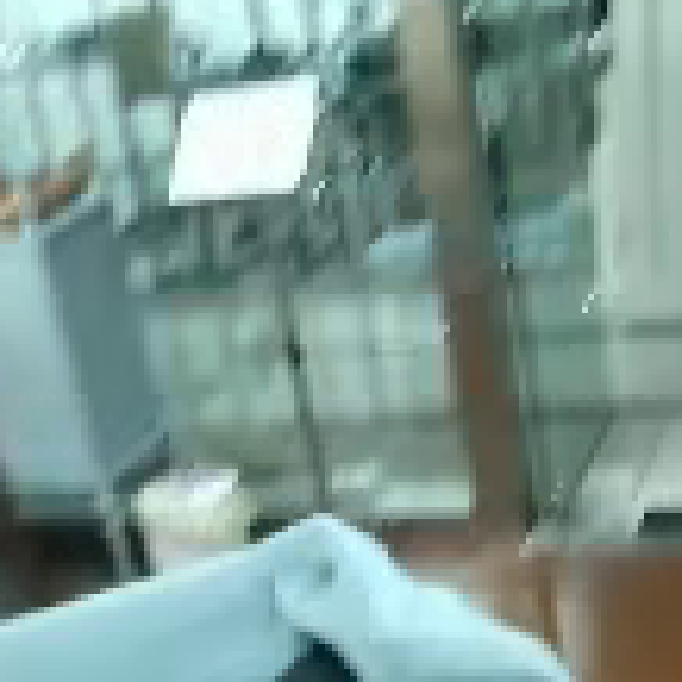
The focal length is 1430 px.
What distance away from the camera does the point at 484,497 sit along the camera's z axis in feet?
11.99

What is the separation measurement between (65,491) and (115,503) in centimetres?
13.5

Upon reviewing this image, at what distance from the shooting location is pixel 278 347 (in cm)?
363.6

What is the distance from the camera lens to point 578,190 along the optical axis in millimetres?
3705

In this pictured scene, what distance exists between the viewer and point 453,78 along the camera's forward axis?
3343 mm

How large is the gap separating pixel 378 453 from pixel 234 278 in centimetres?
57.9

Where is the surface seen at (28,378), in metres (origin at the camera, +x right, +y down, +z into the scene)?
(-0.772, 0.093, 3.563)

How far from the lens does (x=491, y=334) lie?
351.1 cm

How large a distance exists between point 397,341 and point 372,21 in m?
0.78

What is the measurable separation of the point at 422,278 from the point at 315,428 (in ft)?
1.58

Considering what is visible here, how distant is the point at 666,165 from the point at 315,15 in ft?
3.20

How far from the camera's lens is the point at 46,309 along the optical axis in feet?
11.46

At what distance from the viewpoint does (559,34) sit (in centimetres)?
356.0

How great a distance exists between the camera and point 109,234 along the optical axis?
3.68 m

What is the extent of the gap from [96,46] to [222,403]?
3.089ft

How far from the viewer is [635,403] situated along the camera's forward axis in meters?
3.85

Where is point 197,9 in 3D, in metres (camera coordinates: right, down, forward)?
(-0.346, -0.798, 3.481)

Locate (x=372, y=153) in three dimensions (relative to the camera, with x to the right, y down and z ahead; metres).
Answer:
(0.075, -0.450, 3.449)
